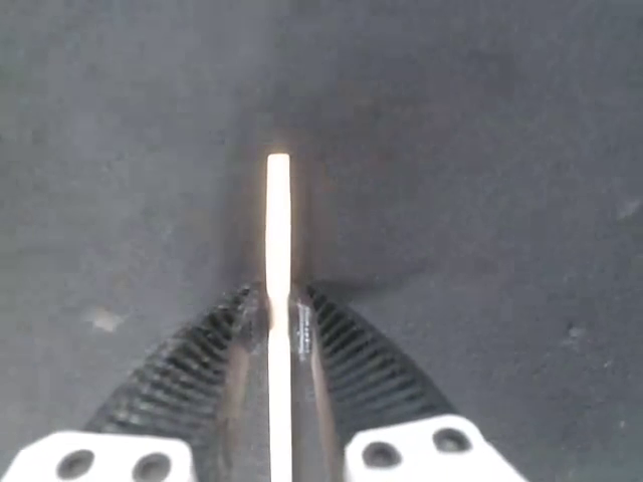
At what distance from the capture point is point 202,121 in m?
0.102

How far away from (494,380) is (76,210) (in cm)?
11.9

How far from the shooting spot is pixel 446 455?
74mm

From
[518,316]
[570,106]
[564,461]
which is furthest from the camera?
[564,461]

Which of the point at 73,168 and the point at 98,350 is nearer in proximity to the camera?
the point at 73,168

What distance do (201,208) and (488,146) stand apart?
68 mm

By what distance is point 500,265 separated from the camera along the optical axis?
11.3cm

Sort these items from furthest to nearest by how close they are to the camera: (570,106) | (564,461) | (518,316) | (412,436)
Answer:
1. (564,461)
2. (518,316)
3. (570,106)
4. (412,436)

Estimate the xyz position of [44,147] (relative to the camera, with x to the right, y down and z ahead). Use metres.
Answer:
(-0.062, -0.020, 0.105)

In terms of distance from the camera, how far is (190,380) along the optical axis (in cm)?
9.0

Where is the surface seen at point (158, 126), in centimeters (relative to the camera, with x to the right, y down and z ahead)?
(-3.5, -2.4, 10.3)

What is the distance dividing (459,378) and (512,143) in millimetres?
66

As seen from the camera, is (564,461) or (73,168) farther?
(564,461)

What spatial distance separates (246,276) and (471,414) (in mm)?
77

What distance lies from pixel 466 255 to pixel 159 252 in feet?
0.252

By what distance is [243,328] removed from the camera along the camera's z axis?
105mm

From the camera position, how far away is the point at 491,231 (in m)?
0.110

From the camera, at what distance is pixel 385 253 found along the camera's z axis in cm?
11.3

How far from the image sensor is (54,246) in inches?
4.56

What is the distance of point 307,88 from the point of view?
0.098m

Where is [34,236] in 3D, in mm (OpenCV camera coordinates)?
(-70, 1, 115)

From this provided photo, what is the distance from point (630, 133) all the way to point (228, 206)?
9.1 centimetres

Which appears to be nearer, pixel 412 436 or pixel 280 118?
pixel 412 436
